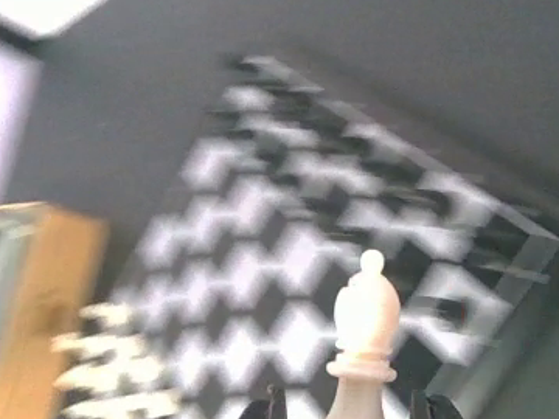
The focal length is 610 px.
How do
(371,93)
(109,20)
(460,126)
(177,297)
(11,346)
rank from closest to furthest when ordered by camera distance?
(460,126) → (371,93) → (177,297) → (11,346) → (109,20)

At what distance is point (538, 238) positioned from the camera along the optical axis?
0.758 ft

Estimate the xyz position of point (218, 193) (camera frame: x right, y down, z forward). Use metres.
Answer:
(-0.039, -0.011, 0.402)

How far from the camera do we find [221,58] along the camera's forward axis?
1.592 ft

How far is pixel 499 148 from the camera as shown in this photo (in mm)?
274

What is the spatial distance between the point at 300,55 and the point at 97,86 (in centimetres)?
33.4

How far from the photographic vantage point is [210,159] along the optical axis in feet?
1.39

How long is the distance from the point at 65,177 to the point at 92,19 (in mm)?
212

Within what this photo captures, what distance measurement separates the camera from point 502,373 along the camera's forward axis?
0.768 feet

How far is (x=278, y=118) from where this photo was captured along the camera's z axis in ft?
1.24

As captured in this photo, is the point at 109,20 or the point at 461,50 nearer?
the point at 461,50

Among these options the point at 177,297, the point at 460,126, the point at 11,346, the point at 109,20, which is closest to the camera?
the point at 460,126

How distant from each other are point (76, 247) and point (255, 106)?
0.722 ft

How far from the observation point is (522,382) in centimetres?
23.3

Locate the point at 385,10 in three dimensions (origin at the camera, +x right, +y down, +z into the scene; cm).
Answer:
(6.4, -11.9, 36.0)

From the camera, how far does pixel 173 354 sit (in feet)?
1.26

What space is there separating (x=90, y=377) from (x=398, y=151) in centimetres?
27.9

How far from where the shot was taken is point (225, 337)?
13.84 inches

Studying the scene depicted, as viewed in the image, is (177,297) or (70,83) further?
(70,83)

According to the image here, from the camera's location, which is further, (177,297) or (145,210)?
(145,210)

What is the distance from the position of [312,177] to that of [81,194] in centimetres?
33.5

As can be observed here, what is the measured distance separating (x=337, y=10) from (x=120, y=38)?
336mm

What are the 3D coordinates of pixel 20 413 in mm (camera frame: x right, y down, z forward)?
(-202, 161, 491)
